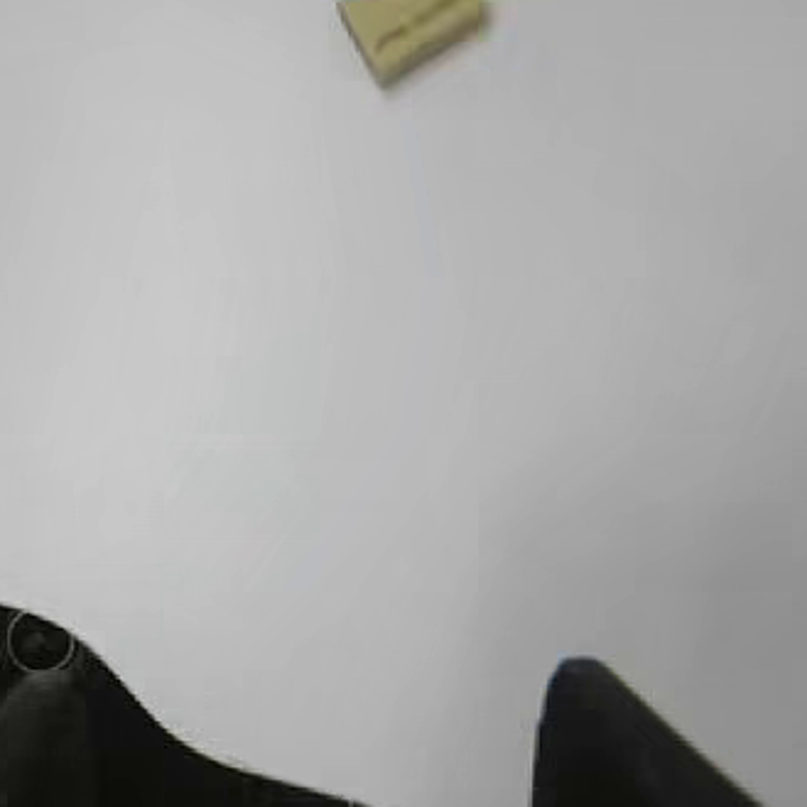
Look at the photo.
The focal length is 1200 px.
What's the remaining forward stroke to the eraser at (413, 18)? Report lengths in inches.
~8 inches
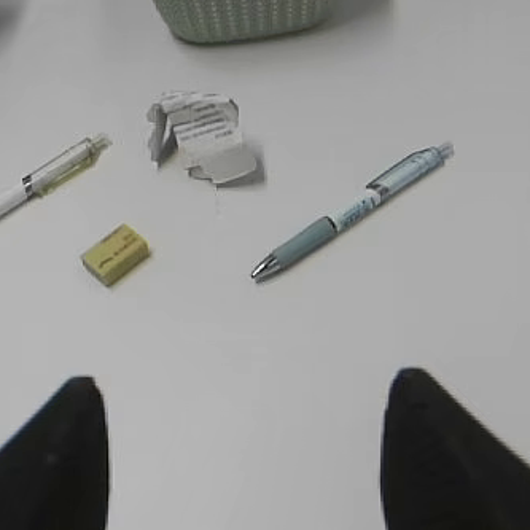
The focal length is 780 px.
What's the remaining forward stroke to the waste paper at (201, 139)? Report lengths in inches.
~13 inches
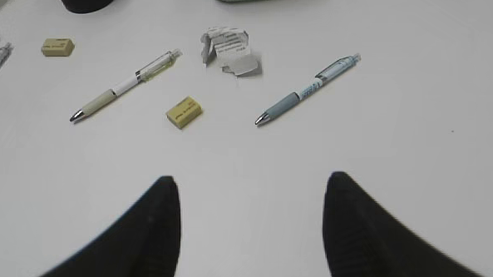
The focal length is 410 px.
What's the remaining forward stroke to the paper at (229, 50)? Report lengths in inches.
~14 inches
